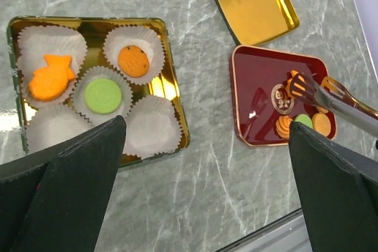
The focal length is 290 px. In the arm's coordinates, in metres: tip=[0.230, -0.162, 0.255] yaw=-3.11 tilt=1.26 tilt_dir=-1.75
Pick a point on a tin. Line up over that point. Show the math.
Tin: at (161, 86)
Where the gripper would land: (103, 157)
Offset right in the picture ~ 0.056 m
Offset up in the picture ~ 0.091 m
Picture right, in the arm's axes = (cos(yaw), sin(yaw)) = (cos(-3.11), sin(-3.11)) = (-1.000, -0.032)
Picture up, in the arm's axes = (-sin(yaw), cos(yaw)) = (0.032, -1.000)
Move = offset right * picture right + offset up * picture up = 0.056 * (-1.000, -0.032) + 0.091 * (0.032, -1.000) = (-0.053, -0.093) m
New position = tip + move = (0.230, -0.162) + (-0.053, -0.093) = (0.177, -0.255) m
Distance to move = sqrt((-0.053)**2 + (-0.093)**2) = 0.107 m
Lined up to begin with (within 0.02 m)? 0.107 >= 0.02, so no
